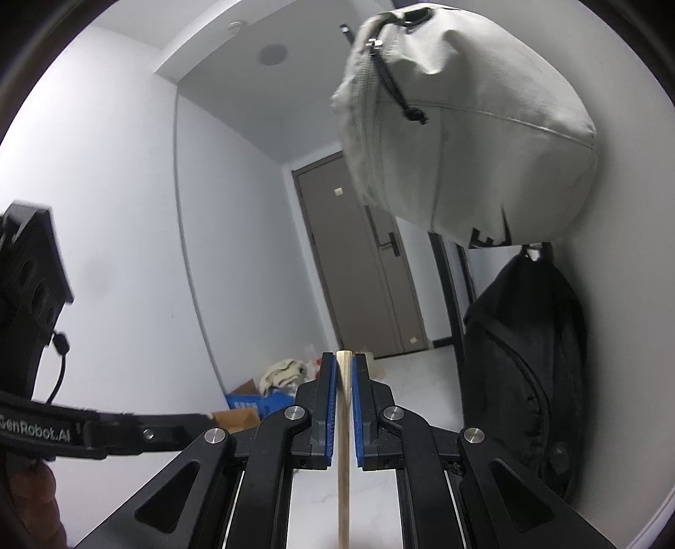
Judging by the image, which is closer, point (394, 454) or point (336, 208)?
point (394, 454)

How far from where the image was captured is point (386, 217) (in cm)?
223.5

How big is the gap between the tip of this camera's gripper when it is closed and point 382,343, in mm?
2366

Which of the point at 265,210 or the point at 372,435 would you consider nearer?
the point at 372,435

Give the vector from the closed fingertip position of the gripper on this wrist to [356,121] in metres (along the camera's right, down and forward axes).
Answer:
(0.008, -0.164, 0.034)

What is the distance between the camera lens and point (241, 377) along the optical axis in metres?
1.36

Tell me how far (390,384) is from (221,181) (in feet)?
6.11

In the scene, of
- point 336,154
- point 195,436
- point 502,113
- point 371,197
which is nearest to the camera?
point 195,436

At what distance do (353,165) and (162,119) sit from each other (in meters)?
1.69

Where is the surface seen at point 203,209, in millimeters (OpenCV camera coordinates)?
(-856, -509, 1355)

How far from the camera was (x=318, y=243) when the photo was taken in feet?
8.19

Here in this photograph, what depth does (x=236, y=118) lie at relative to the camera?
1782 mm

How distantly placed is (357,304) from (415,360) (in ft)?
2.48

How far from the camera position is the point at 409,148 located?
0.17 meters

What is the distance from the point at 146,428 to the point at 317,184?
2604 millimetres

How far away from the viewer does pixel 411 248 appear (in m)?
2.20

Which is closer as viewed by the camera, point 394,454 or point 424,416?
point 394,454

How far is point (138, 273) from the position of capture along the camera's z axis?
2.902 ft

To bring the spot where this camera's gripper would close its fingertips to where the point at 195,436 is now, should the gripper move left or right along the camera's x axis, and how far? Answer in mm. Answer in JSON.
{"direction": "left", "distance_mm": 74}

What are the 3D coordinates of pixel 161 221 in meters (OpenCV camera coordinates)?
(-0.925, -0.363, 1.042)

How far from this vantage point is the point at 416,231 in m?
2.15

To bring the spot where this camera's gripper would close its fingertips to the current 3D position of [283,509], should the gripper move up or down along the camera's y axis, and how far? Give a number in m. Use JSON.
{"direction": "down", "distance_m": 0.017}

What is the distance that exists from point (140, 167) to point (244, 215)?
2.941 feet

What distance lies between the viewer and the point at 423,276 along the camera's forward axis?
2196 millimetres

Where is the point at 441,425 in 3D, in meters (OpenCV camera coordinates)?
(0.470, 0.634, 1.079)

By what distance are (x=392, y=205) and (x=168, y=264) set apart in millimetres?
1227

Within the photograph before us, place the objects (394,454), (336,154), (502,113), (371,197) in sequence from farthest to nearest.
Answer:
(336,154) > (371,197) > (502,113) > (394,454)
